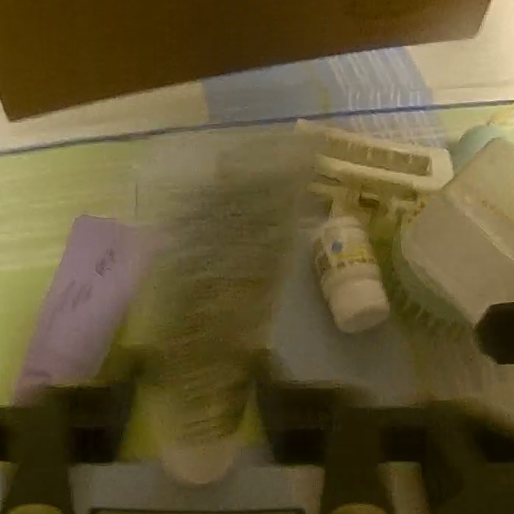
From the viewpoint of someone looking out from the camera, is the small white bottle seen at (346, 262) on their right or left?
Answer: right
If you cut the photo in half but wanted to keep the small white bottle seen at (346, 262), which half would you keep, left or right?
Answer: right
